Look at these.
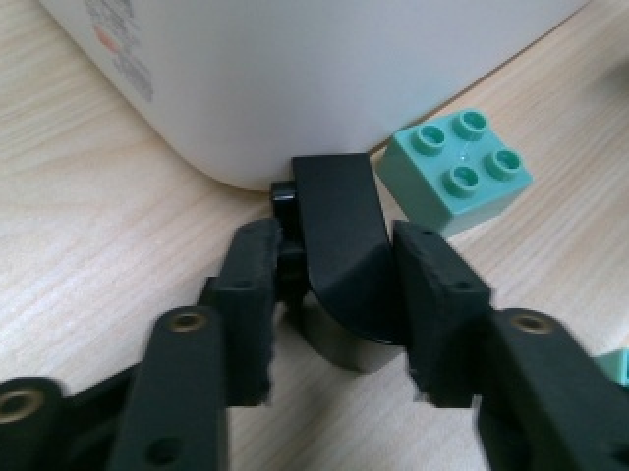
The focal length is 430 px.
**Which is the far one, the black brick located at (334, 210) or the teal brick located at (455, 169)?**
teal brick

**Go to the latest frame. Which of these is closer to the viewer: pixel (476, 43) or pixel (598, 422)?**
pixel (598, 422)

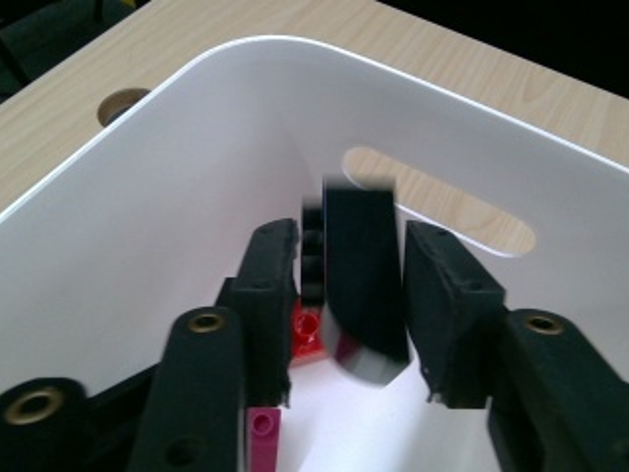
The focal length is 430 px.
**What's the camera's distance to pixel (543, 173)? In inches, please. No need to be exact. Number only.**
6

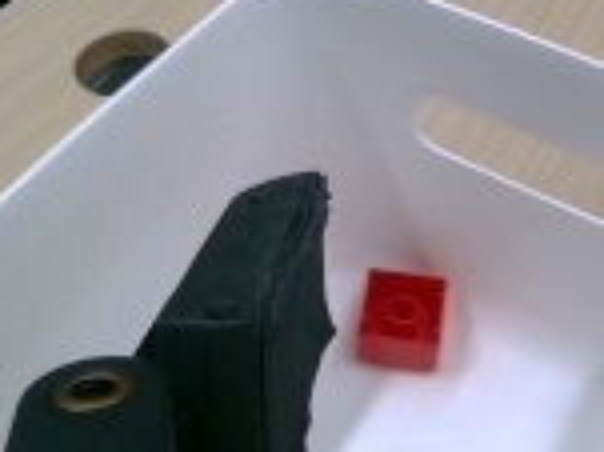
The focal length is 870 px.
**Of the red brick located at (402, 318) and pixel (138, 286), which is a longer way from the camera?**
red brick located at (402, 318)

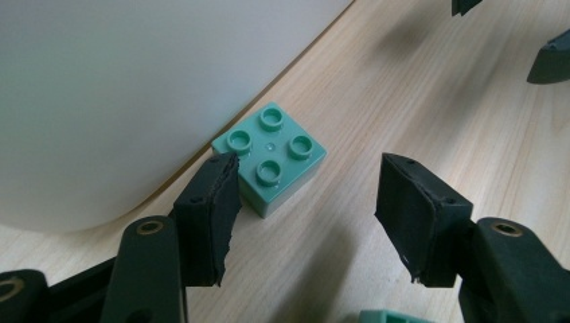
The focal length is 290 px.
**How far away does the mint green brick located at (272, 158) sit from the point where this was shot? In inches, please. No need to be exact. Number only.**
4

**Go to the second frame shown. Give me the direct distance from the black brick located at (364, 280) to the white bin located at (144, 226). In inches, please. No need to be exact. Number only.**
4

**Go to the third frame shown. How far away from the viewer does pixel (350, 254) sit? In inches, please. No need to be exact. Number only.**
14

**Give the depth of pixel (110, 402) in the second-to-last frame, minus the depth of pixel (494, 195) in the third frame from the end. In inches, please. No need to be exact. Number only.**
-3

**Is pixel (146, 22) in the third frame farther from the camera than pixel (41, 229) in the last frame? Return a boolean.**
true

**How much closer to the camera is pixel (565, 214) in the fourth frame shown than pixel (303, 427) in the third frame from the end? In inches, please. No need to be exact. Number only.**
3

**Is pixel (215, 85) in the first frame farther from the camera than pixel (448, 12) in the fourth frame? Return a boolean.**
false

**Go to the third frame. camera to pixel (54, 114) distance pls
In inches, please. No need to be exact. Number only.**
17

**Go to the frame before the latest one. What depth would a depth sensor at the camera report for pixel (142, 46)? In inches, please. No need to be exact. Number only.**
19

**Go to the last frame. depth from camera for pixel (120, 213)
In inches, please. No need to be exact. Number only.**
4

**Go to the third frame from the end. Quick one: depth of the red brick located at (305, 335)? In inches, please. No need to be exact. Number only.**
9

